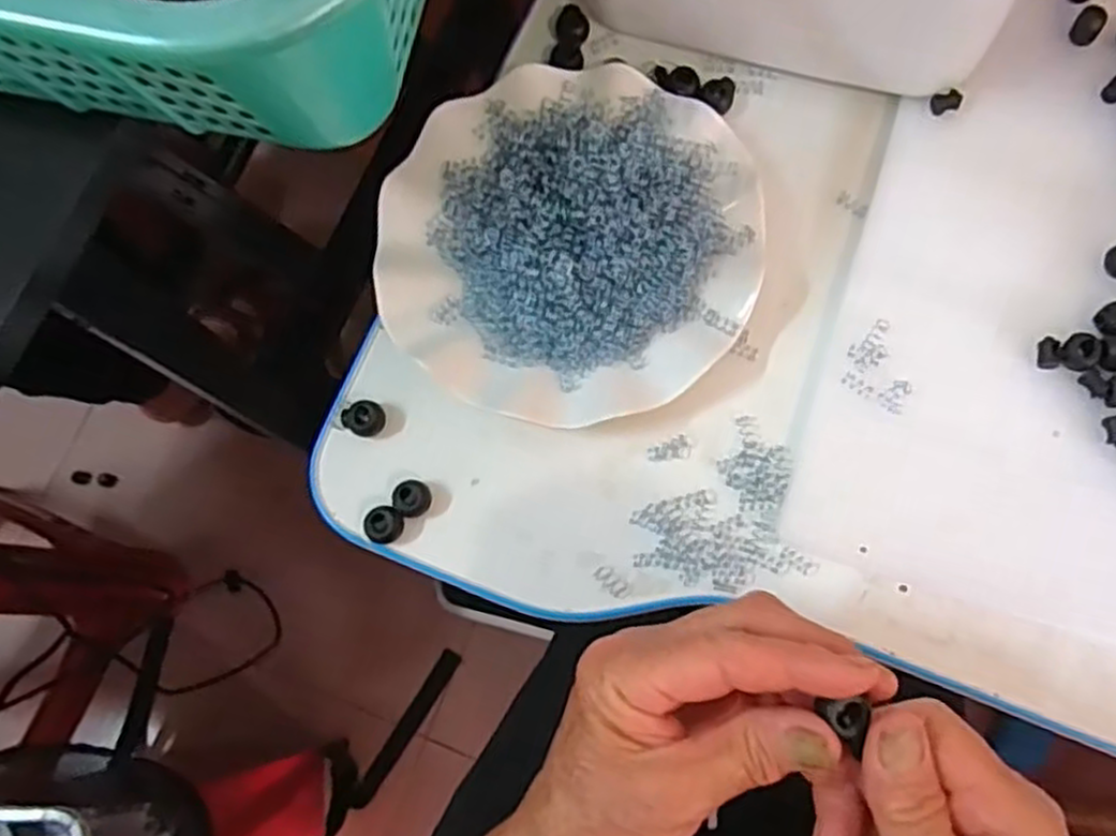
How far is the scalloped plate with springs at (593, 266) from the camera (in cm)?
38.3
